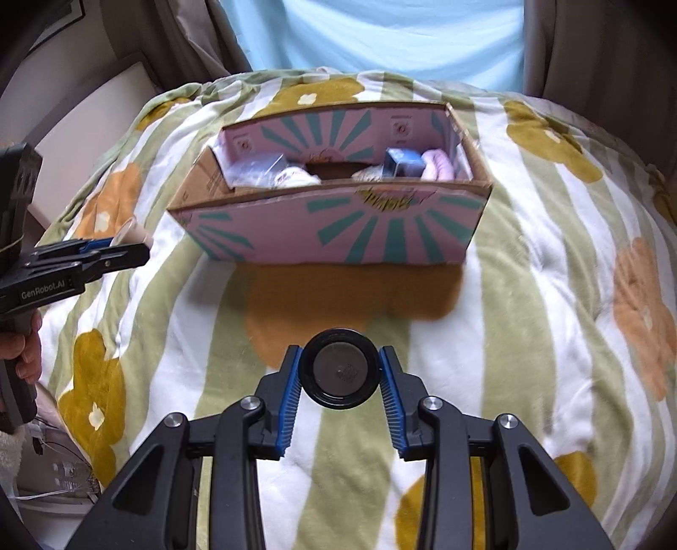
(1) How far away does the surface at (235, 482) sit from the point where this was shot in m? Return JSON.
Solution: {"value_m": 0.044}
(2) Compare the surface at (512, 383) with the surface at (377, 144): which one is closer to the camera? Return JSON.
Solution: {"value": "surface at (512, 383)"}
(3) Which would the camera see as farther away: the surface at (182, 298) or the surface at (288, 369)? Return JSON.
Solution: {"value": "surface at (182, 298)"}
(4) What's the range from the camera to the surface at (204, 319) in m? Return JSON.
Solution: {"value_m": 0.269}
